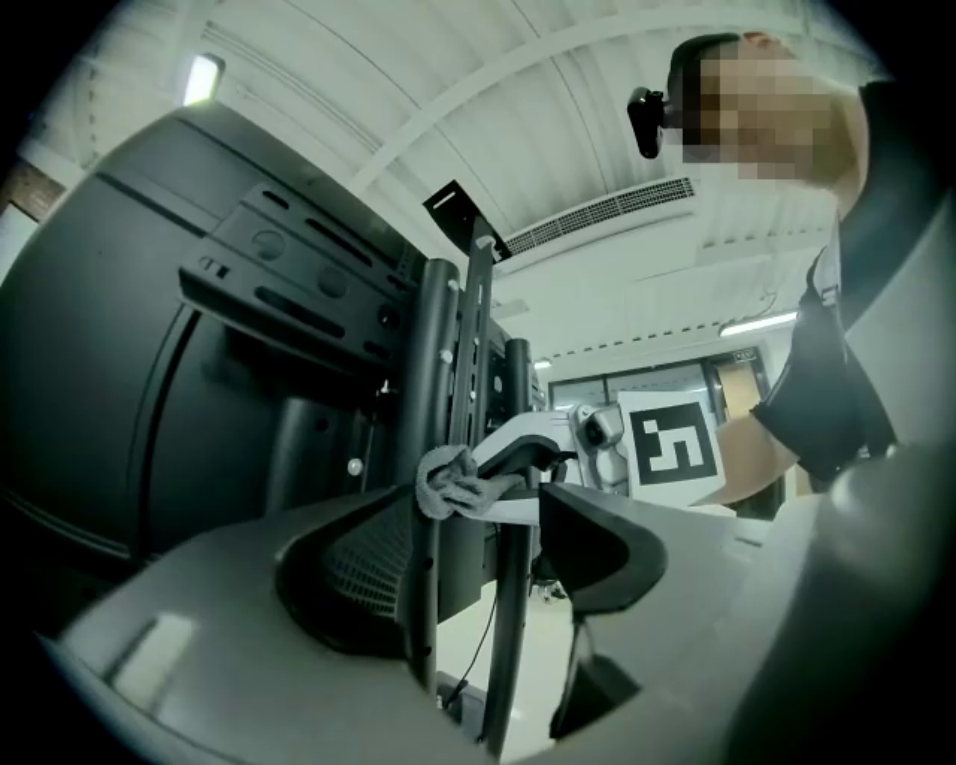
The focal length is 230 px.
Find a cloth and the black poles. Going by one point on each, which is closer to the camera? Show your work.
Cloth: at (445, 487), depth ≈ 14.5 cm
Black poles: at (433, 372), depth ≈ 20.6 cm
Depths: 14.5 < 20.6
Closer to the camera: cloth
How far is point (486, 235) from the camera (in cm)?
45.1
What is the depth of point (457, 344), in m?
0.327
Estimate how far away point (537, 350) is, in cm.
351.3
